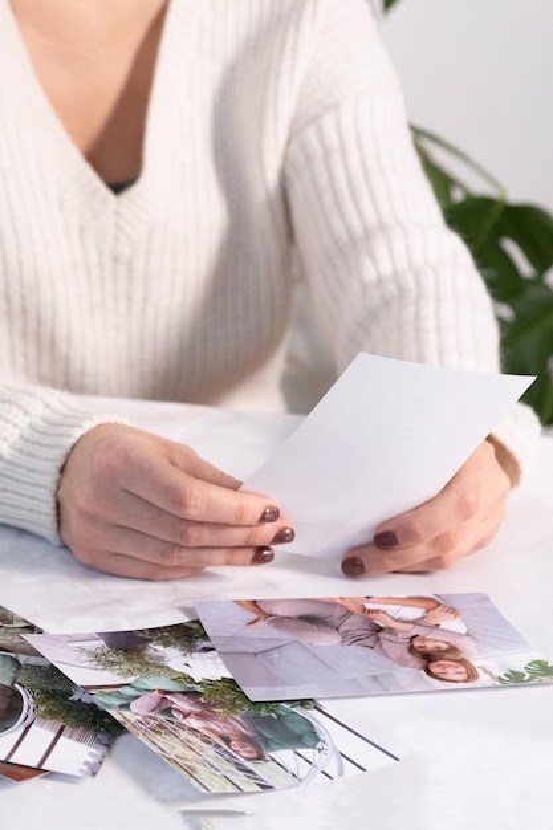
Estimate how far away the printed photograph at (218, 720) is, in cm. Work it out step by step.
Edges: (26, 637), (394, 762)
True span ≈ 17.2 cm
Span in the image = √((394 - 26)² + (762 - 637)²) = 389 px
Focal length ≈ 2070 px
Distance from the camera = focal length × true span / span in the image = 2070 × 17.2 / 389 = 91.5 cm
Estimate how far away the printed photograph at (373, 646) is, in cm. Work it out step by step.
Edges: (215, 650), (525, 639)
True span ≈ 14.9 cm
Span in the image = √((525 - 215)² + (650 - 639)²) = 310 px
Distance from the camera = focal length × true span / span in the image = 2070 × 14.9 / 310 = 99.5 cm
